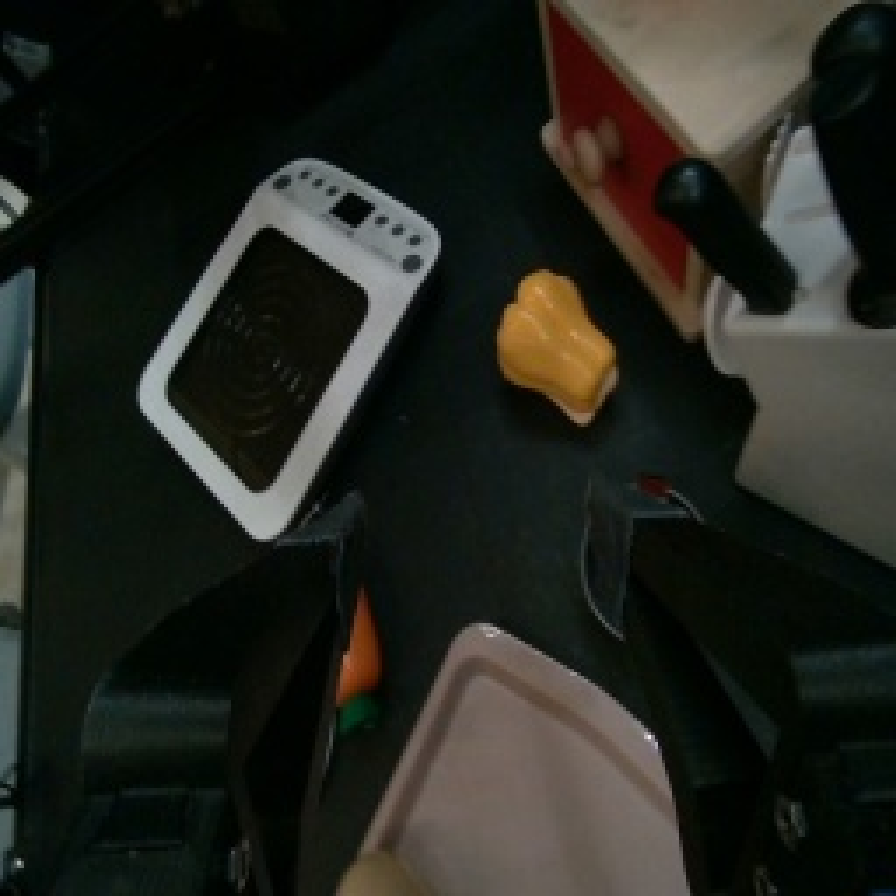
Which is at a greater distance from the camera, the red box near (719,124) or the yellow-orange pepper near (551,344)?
the yellow-orange pepper
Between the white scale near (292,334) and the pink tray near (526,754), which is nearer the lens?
the pink tray
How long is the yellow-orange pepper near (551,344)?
around 6.6 cm
